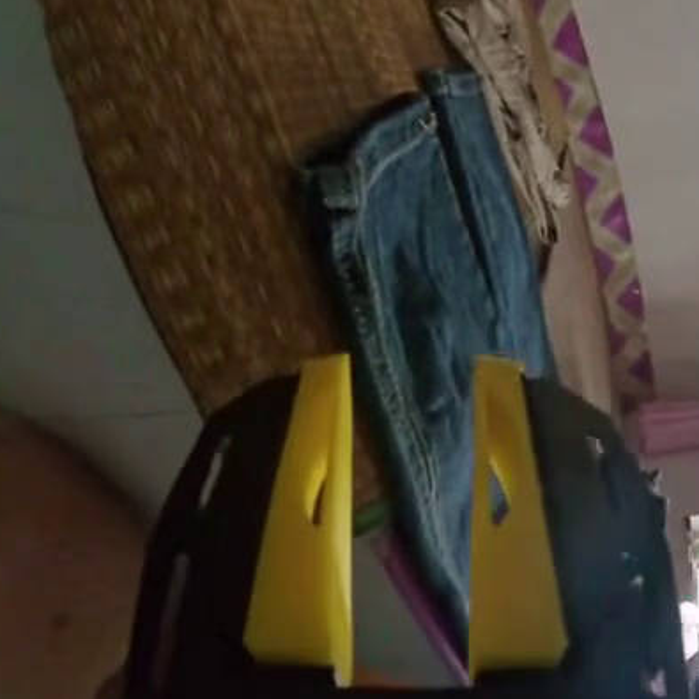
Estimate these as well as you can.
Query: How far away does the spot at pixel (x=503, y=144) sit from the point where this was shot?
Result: 530 millimetres
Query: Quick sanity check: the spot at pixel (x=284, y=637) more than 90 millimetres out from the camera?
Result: No
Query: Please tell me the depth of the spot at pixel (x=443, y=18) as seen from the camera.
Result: 416 millimetres
